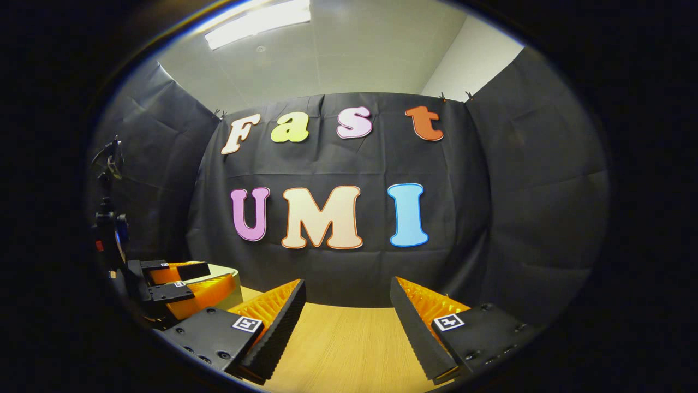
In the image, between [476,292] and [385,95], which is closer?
[476,292]

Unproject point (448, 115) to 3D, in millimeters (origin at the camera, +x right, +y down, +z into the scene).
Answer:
(615, -572, 846)

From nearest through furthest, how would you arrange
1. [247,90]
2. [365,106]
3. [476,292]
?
[476,292], [365,106], [247,90]

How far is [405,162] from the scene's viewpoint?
2.613 ft

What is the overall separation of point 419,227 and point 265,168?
839mm

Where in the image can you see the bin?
[235,294]

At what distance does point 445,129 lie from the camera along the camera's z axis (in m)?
0.832

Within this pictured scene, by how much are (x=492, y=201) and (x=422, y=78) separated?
7.484ft

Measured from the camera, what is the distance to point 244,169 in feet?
2.829

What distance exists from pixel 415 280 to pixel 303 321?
20.97 inches

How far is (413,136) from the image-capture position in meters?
0.830

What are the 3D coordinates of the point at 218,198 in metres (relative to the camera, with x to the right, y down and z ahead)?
(-0.794, 0.007, 0.839)

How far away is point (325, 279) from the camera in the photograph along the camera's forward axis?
2.324ft

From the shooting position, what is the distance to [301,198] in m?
0.787

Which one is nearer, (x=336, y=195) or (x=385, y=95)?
(x=336, y=195)

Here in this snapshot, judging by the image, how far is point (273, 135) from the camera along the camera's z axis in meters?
0.905

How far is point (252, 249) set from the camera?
759 millimetres

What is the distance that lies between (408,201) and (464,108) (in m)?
0.894
